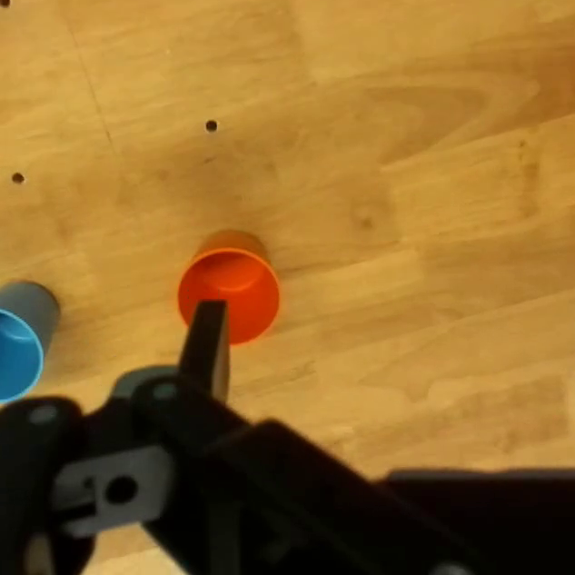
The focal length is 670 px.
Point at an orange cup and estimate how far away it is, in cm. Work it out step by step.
Position in the image: (228, 273)
Edges: (187, 266), (278, 305)
Size in the image = √((278 - 187)² + (305 - 266)²) = 99 px
Actual size ≈ 8.3 cm
Distance from the camera = focal length · actual size / size in the image = 670 · 8.3 / 99 = 56.2 cm
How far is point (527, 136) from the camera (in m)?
0.544
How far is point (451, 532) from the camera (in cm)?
7.4
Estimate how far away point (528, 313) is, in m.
0.592
